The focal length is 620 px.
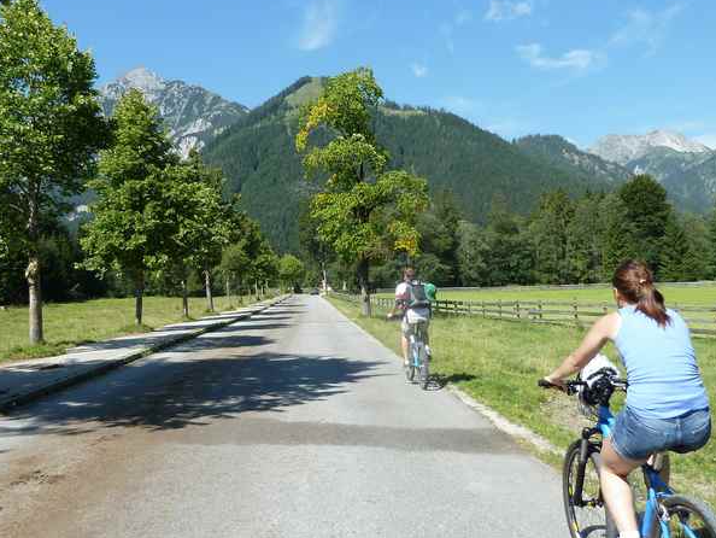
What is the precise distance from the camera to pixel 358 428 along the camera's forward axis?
783 cm

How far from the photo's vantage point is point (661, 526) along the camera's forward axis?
10.4ft

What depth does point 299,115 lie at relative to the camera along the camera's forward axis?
3381 cm

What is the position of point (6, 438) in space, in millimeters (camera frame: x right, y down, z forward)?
(-4312, 2079, 7301)

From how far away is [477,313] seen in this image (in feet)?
122

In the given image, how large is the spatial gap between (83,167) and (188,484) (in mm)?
15394

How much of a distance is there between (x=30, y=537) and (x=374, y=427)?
14.8 ft

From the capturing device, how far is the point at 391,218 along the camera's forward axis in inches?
1274

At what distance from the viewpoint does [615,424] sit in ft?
11.5

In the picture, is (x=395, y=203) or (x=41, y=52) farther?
(x=395, y=203)

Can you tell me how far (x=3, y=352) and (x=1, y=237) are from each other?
352 cm

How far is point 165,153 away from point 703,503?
91.2 feet

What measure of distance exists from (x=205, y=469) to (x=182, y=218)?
21.4m

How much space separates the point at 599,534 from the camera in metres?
3.93

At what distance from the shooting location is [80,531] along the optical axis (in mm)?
4258

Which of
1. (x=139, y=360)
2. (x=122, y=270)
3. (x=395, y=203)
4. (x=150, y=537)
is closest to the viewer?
(x=150, y=537)

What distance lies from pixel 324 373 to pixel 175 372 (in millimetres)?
3307

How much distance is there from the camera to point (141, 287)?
28414mm

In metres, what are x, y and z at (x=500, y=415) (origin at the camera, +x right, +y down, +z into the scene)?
(1.94, 2.00, 8.56)

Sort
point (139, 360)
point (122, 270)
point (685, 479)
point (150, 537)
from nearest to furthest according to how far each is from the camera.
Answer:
point (150, 537) < point (685, 479) < point (139, 360) < point (122, 270)

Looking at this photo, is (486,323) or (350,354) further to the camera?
(486,323)

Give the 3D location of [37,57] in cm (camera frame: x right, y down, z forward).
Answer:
(-875, -578, 1626)

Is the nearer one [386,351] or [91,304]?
[386,351]
